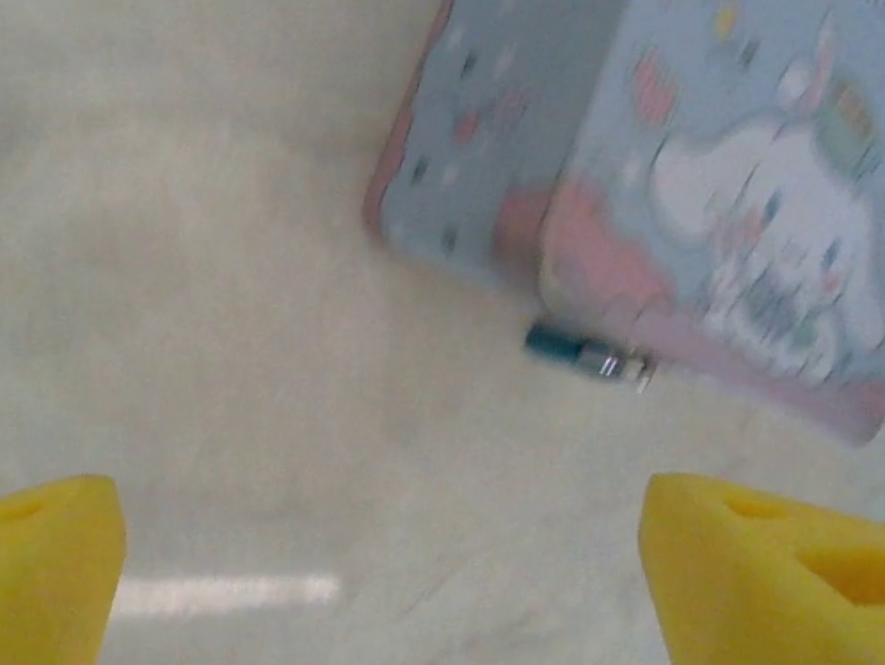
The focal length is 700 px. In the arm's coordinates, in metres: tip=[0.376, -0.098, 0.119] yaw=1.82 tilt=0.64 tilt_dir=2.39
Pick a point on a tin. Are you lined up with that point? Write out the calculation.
Tin: pixel (688, 121)
Spot straight below the gripper: (166, 345)
Error right in the image ≈ 0.095 m
Error up in the image ≈ 0.054 m
Image right, in the arm's axes = (cos(yaw), sin(yaw)) = (cos(1.82), sin(1.82)) = (-0.247, 0.969)
Image up, in the arm's axes = (-sin(yaw), cos(yaw)) = (-0.969, -0.247)
Move = error right × image right + error up × image up = 0.095 × (-0.247, 0.969) + 0.054 × (-0.969, -0.247) = (-0.076, 0.079) m
New position = tip + move = (0.376, -0.098) + (-0.076, 0.079) = (0.300, -0.019) m
Length of the move = √((-0.076)² + 0.079²) = 0.110 m
Lined up (within 0.02 m)? 0.110 ≥ 0.02, so no
